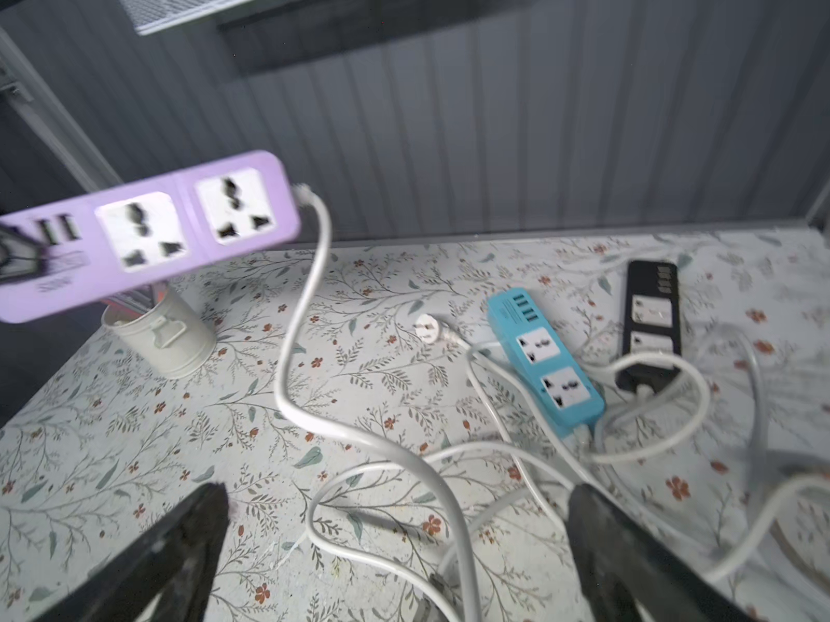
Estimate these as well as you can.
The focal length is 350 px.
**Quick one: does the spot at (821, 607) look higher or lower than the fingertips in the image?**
Lower

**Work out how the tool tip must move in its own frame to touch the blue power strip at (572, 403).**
Right: 160 mm, down: 136 mm, forward: 194 mm

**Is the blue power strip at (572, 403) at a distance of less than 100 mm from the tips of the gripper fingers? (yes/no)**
No

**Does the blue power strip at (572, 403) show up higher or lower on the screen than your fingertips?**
Higher

